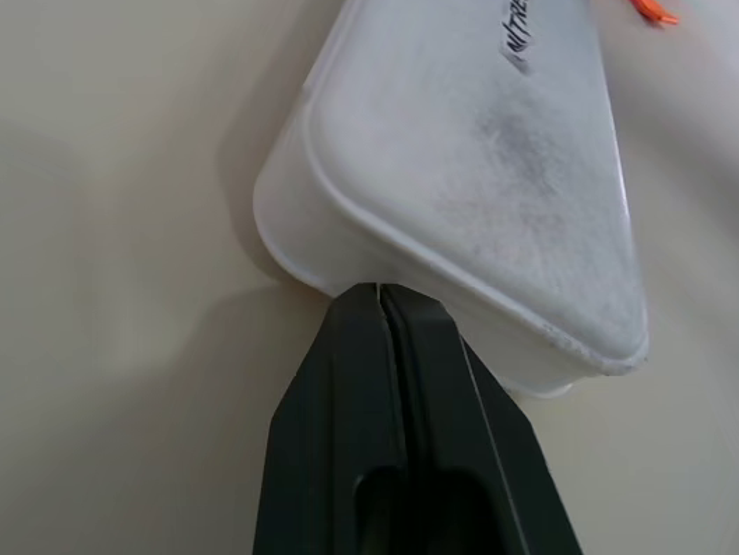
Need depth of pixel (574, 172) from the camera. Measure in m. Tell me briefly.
I'd say 0.130 m.
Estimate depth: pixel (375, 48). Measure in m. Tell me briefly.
Looks like 0.114 m.
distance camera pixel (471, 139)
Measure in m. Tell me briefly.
Estimated at 0.114 m.
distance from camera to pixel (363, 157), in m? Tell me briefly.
About 0.095 m.
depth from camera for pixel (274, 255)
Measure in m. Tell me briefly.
0.105 m or so.
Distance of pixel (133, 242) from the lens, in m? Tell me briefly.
About 0.102 m.
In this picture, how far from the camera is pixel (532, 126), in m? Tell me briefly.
It's roughly 0.130 m from the lens.
